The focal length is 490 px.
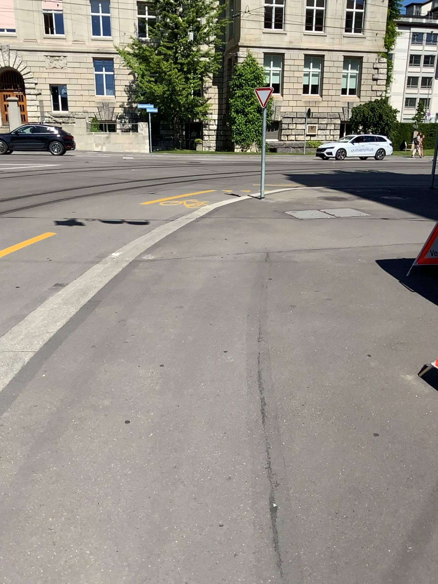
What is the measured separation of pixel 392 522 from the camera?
1.85 m

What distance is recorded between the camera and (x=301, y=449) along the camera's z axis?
2271 millimetres

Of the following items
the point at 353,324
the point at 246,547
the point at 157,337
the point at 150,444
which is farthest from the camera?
the point at 353,324

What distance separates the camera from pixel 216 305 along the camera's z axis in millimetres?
4031

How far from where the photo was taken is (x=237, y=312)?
153 inches

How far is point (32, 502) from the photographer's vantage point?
1976 mm

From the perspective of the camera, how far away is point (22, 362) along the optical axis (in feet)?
10.3

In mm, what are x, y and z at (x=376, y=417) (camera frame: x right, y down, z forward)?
(809, 658, 2510)

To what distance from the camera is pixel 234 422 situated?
2.48 metres

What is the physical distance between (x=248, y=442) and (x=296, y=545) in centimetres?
62

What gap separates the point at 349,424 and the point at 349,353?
0.84 metres

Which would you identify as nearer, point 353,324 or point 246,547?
point 246,547

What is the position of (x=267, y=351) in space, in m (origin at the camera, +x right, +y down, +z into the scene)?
(0.31, 0.41, 3.25)

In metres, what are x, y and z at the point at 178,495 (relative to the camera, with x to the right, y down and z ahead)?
(-0.17, 0.84, 1.98)

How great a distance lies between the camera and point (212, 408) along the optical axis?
2.60m

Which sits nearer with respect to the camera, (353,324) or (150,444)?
(150,444)

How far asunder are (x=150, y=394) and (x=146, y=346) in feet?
2.06

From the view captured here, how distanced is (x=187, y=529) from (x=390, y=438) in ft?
3.61

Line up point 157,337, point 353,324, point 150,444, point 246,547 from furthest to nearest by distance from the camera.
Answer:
point 353,324 > point 157,337 > point 150,444 > point 246,547

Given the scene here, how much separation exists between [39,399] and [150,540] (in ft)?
4.10

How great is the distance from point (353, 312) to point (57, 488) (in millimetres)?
2630

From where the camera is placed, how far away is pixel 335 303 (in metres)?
4.07
